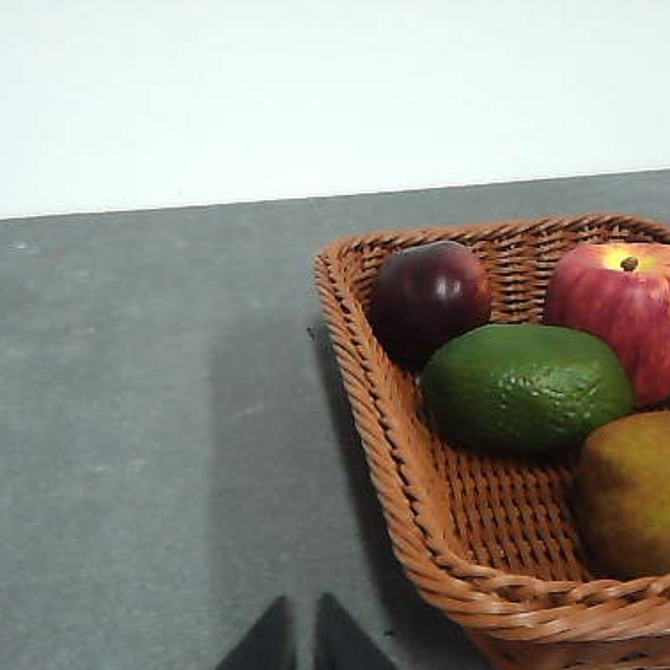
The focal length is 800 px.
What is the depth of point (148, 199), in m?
0.698
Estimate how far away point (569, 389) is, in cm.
31.3
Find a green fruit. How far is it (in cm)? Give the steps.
Position in the image: (514, 389)
Edge pixels: (420, 388), (630, 388)
Apparent size = 630 - 420 = 210 px
Actual size ≈ 8.4 cm
Depth = focal length * actual size / apparent size = 800 * 8.4 / 210 = 32.0 cm
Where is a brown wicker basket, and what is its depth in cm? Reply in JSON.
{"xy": [479, 523], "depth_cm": 30.9}
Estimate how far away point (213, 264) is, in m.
0.587
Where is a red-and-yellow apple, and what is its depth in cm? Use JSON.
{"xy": [633, 293], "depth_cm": 34.0}
